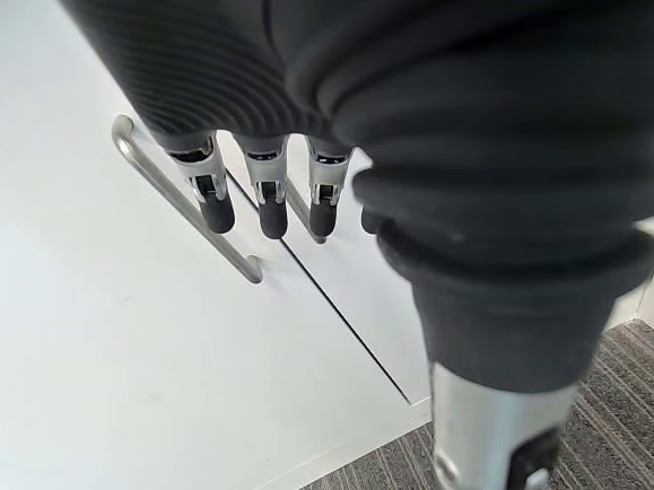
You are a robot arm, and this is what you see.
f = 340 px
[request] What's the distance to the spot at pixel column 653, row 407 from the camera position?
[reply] 43.0 centimetres
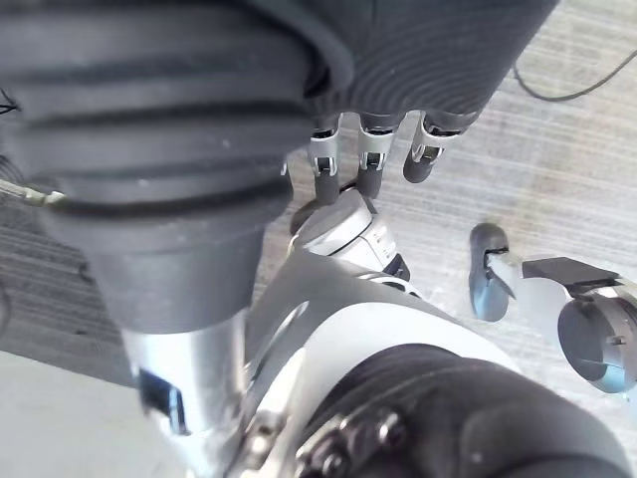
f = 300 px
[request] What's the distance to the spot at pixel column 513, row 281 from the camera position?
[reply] 43.7 centimetres
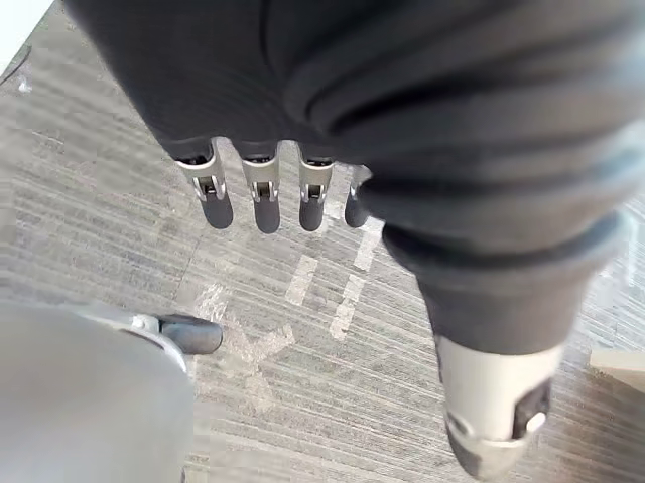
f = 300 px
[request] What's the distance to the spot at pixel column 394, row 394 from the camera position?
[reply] 65.5 centimetres
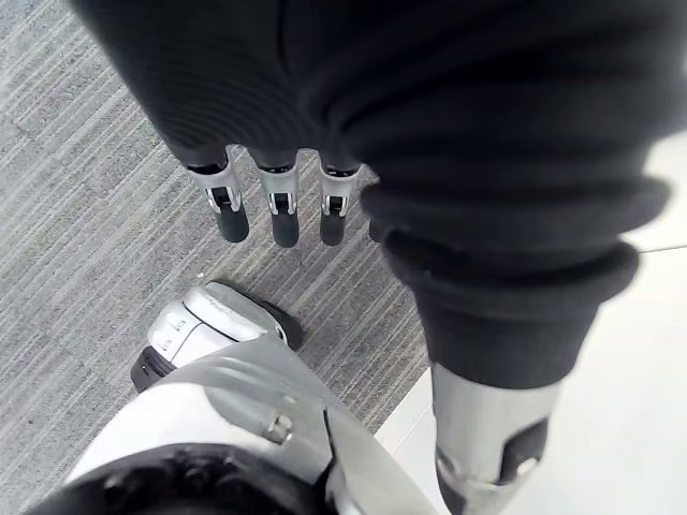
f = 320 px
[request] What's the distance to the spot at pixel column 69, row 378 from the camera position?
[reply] 50.5 centimetres
